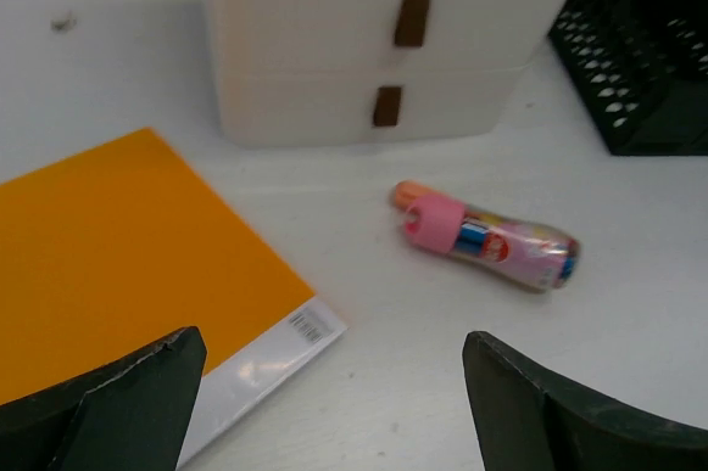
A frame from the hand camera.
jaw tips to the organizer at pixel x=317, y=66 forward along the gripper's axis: 27.0 centimeters
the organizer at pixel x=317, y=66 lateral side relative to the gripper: left
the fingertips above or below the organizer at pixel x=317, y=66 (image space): below
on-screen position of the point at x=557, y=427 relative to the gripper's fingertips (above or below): below
